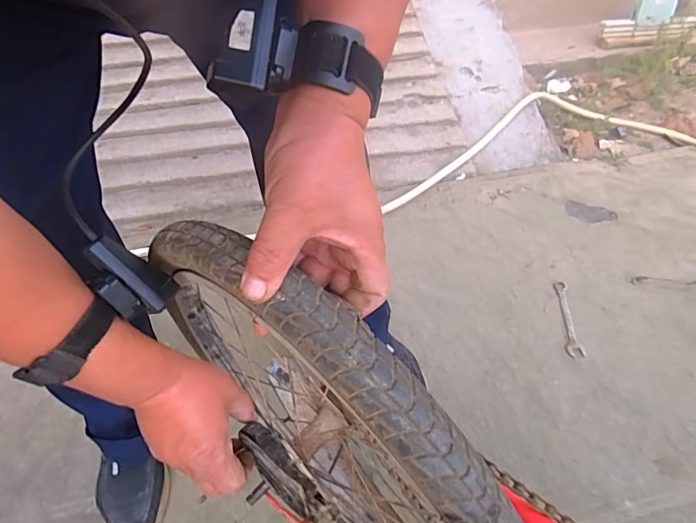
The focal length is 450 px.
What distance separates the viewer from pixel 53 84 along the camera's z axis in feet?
1.306

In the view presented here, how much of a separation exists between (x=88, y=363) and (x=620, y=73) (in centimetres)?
199.0

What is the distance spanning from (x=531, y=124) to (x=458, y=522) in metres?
1.350

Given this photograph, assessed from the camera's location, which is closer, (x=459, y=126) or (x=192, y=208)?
(x=192, y=208)

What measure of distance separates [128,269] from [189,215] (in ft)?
2.796

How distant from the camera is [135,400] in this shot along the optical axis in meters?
0.345

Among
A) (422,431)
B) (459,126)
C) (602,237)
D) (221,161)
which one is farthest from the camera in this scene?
(459,126)

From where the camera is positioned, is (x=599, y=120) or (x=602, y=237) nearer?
(x=602, y=237)

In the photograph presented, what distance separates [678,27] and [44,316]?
2175 millimetres

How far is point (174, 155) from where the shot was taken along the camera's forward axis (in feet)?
3.952

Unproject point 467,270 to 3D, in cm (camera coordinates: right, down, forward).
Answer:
(28.1, 2.1, 105.3)

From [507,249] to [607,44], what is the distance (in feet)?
3.900

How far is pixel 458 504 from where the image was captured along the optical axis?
22.9 cm

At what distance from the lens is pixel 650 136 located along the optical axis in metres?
1.418

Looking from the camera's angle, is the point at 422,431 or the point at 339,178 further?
the point at 339,178

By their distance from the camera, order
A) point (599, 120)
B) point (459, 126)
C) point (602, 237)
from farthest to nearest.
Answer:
point (599, 120), point (459, 126), point (602, 237)

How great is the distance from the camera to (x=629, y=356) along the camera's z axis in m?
0.866

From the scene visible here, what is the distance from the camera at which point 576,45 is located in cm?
179.4

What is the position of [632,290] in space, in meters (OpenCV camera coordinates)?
(0.618, 0.065, 0.977)

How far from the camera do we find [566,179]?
126.0 centimetres

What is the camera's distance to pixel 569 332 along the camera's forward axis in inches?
36.02

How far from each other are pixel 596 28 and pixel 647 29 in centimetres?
17.8

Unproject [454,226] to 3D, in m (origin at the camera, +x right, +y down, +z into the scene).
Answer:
(0.274, -0.090, 1.167)
